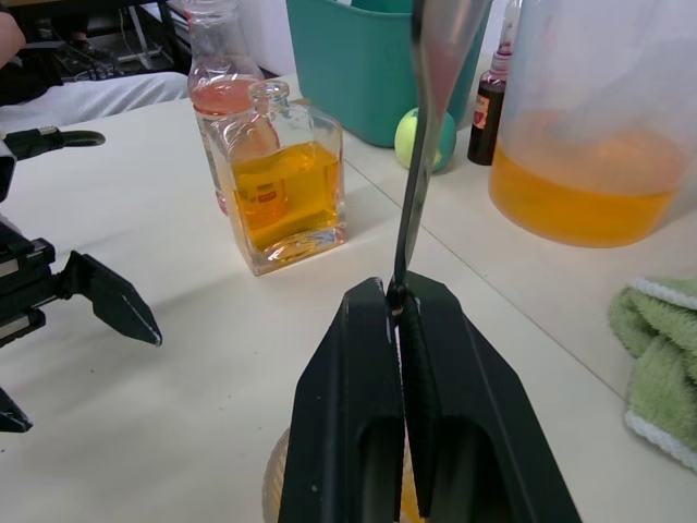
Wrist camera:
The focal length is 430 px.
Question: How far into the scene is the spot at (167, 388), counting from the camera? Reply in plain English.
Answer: It's 278 mm away.

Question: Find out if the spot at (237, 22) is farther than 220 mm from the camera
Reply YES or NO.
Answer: YES

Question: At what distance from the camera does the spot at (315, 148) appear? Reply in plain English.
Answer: Looks like 321 mm.

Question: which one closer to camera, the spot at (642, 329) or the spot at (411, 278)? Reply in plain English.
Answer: It's the spot at (411, 278).

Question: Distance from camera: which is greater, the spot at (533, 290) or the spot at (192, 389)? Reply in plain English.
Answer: I'd go with the spot at (533, 290).

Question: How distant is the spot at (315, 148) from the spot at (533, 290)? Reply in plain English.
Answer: It's about 206 mm.

